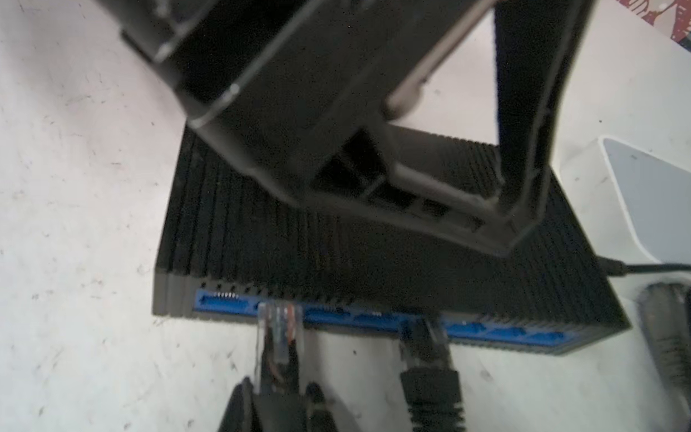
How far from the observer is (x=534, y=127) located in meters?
0.083

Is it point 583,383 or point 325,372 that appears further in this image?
point 583,383

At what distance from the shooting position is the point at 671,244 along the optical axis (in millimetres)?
175

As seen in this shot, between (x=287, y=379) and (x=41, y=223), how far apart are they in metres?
0.085

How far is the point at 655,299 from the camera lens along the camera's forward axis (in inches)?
6.52

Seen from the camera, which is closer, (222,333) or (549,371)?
(222,333)

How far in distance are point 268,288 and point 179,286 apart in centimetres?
2.3

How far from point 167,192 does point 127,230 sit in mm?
18

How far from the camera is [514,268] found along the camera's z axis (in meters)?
0.128

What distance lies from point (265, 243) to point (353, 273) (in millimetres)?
25

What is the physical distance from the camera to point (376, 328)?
0.120 m

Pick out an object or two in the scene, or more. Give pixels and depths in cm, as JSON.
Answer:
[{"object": "switch", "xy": [253, 251], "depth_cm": 9.8}, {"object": "plug", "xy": [279, 322], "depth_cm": 10.0}]

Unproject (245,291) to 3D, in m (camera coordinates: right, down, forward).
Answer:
(-0.027, 0.018, 0.096)

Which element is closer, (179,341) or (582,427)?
(179,341)

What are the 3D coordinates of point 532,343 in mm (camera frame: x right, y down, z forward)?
(59, 39, 140)

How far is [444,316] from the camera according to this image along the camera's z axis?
0.373 ft

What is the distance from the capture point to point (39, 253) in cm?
9.6

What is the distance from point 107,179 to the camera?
114 millimetres
